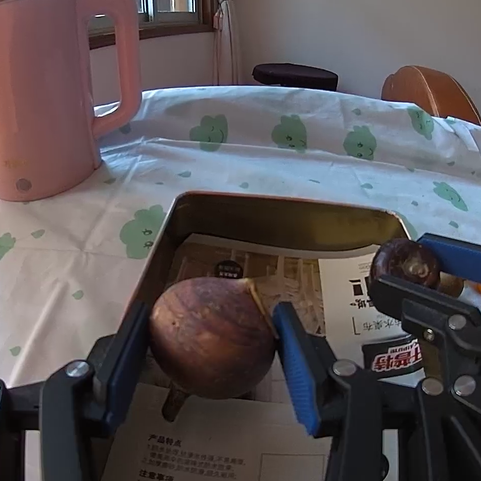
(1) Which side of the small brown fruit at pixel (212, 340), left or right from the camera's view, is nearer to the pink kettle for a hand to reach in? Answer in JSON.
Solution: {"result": "left"}
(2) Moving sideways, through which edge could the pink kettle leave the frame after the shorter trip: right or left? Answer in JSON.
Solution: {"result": "left"}
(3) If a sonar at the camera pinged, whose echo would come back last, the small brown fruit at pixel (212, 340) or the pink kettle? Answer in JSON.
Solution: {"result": "the pink kettle"}
